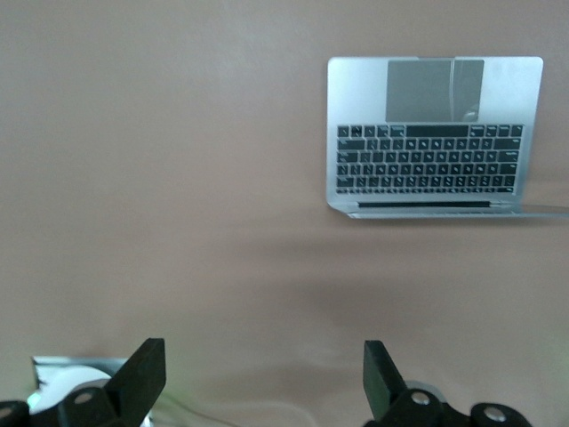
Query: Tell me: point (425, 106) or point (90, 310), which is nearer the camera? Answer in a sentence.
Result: The nearer one is point (425, 106).
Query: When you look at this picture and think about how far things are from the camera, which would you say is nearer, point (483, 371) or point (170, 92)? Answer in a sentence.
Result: It looks like point (170, 92) is nearer.
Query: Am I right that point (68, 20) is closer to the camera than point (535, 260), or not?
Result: Yes.
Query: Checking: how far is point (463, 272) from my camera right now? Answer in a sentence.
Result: The depth is 0.562 m.
